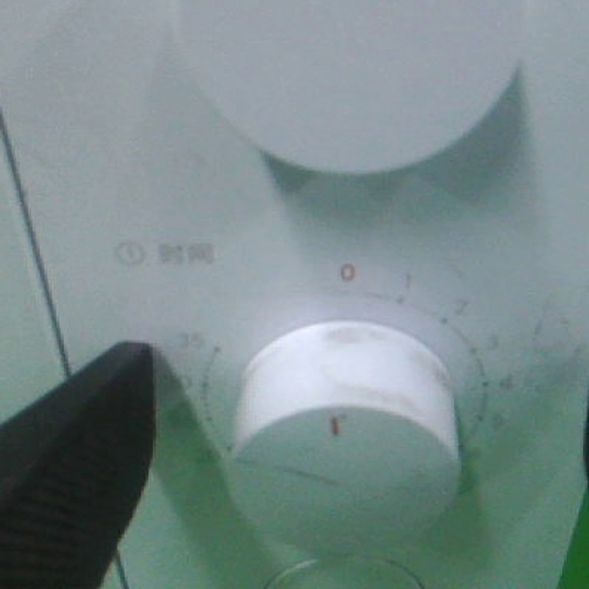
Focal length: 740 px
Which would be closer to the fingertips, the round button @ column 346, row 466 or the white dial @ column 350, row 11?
The round button.

